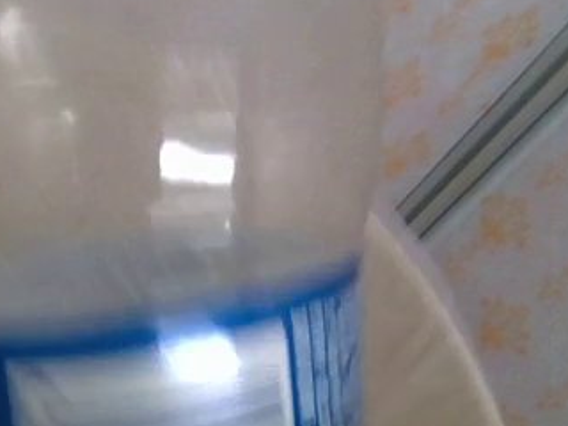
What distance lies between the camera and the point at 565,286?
0.61 meters

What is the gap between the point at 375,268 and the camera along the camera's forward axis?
0.24 meters

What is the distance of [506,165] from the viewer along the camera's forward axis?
2.112 feet

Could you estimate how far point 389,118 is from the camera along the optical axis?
0.57m

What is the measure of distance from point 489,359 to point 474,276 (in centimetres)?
7.6

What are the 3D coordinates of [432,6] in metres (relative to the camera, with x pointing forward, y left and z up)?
(0.494, -0.097, 0.138)

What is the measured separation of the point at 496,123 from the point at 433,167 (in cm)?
6.7

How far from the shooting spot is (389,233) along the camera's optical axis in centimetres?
24.3

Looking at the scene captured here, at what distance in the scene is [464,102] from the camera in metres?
0.60

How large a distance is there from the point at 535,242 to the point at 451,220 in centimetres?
8.0

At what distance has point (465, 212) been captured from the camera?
677 millimetres

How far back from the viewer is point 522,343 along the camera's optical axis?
637mm

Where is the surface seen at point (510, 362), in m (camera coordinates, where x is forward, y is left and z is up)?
(0.645, -0.196, -0.132)

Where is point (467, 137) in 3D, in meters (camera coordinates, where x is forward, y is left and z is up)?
(0.643, -0.157, 0.065)

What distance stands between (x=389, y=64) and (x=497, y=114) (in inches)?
5.79

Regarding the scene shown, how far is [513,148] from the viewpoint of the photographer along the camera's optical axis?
2.066ft
